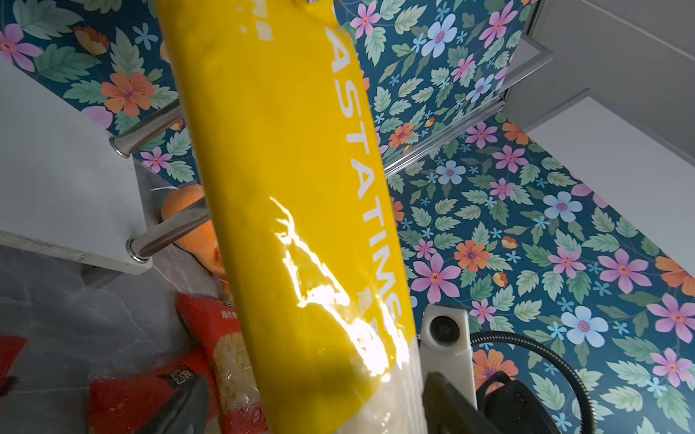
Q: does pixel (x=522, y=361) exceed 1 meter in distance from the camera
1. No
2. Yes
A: 1
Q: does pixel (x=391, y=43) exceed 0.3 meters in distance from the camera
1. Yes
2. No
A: 1
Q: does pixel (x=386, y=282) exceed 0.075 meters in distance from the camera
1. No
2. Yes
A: 2
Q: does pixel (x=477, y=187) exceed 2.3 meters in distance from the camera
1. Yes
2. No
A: 2
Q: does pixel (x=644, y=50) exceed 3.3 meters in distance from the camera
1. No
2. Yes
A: 1
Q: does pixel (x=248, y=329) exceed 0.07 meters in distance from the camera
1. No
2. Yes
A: 2
